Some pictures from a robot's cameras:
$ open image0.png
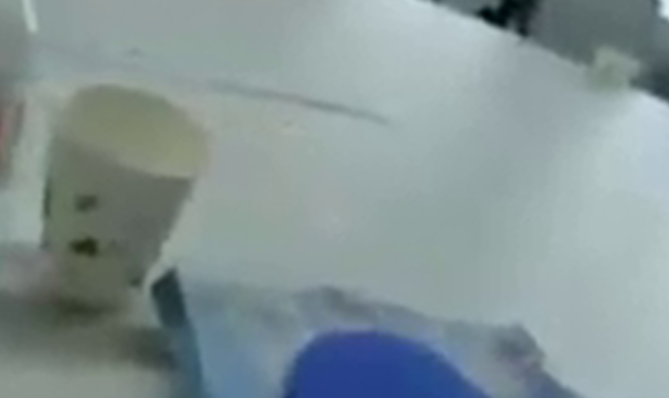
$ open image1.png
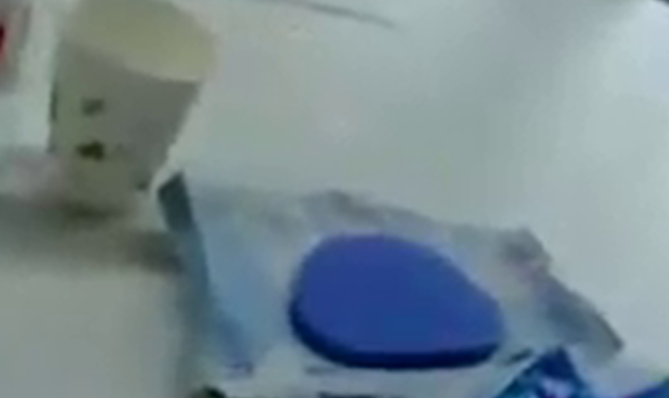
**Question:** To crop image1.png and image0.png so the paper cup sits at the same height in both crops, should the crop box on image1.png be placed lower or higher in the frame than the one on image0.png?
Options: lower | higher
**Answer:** higher

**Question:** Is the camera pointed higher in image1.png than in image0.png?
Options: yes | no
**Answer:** no

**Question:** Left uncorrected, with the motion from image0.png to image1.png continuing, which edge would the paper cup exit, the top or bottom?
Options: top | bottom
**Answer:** top

